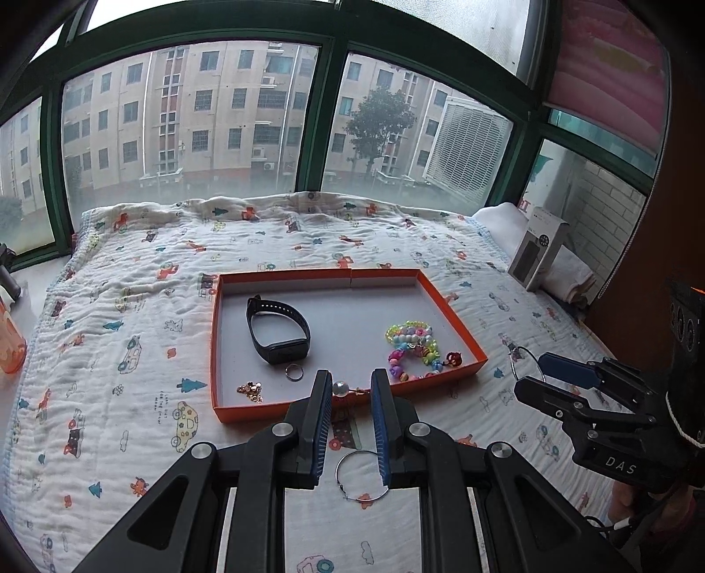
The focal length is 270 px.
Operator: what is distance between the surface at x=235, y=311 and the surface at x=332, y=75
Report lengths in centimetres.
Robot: Between the surface at x=235, y=311 and the surface at x=332, y=75, the distance is 46.5 centimeters.
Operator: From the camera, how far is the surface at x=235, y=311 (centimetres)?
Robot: From the lens, the surface at x=235, y=311 is about 31.5 centimeters away.
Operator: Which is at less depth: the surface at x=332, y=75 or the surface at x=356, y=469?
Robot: Of the surface at x=332, y=75 and the surface at x=356, y=469, the lower depth value goes to the surface at x=356, y=469.
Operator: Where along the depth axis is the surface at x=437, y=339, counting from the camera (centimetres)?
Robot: The surface at x=437, y=339 appears at a camera distance of 35.0 centimeters.
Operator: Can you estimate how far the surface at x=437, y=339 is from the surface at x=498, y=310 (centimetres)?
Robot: The distance from the surface at x=498, y=310 to the surface at x=437, y=339 is 17.5 centimeters.
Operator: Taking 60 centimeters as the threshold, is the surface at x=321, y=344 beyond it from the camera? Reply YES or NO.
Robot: NO
